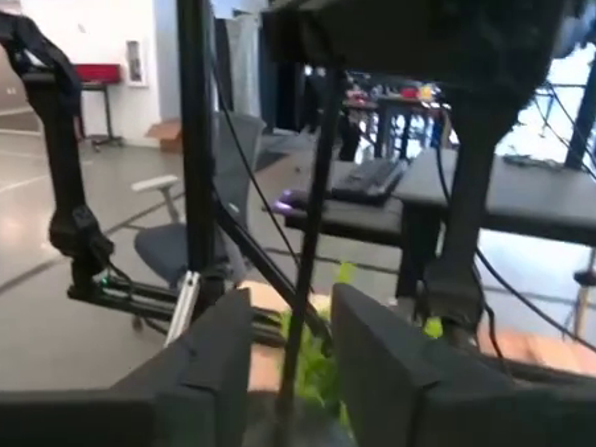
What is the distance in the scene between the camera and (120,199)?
3952 mm

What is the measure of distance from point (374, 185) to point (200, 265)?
698 mm

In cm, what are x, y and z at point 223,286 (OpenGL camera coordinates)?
(-12.0, -10.1, -68.1)

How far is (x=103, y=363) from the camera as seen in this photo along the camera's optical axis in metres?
1.839

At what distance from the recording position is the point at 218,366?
6.3 cm

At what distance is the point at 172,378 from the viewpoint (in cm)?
5.8

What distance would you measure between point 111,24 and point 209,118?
19.272 feet

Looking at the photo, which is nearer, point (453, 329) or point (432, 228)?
point (453, 329)

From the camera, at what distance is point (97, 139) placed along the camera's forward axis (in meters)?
5.924

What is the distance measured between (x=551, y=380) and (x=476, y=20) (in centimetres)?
65.4

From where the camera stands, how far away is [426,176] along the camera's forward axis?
3.720 feet

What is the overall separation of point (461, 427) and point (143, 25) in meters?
6.275

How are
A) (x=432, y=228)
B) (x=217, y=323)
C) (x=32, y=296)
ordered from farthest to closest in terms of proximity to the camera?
1. (x=32, y=296)
2. (x=432, y=228)
3. (x=217, y=323)

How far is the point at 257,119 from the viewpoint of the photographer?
1942mm

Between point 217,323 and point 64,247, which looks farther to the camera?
point 64,247

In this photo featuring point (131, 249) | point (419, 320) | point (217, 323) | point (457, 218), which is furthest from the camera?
point (131, 249)

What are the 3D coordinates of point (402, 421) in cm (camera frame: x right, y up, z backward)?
(1.7, -3.2, -7.1)

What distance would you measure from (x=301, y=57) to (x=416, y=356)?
7.7 centimetres

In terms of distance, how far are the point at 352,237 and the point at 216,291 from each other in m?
0.451

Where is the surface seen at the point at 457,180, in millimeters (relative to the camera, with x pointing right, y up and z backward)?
(190, 51, -538)

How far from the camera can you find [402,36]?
112mm

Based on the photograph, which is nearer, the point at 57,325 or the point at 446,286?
the point at 446,286

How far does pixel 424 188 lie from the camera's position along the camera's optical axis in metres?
1.031
